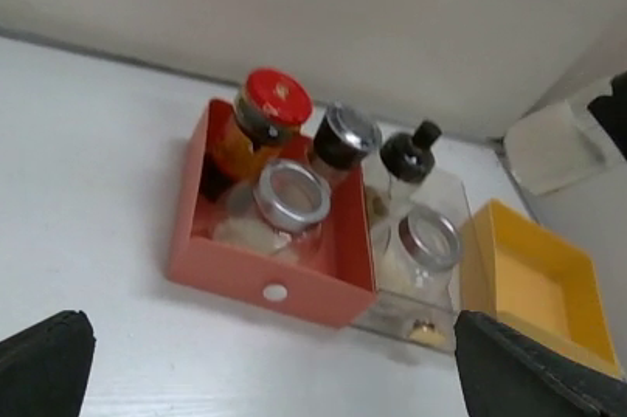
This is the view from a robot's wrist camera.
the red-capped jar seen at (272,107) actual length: 14.3 cm
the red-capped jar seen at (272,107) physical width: 5.3 cm
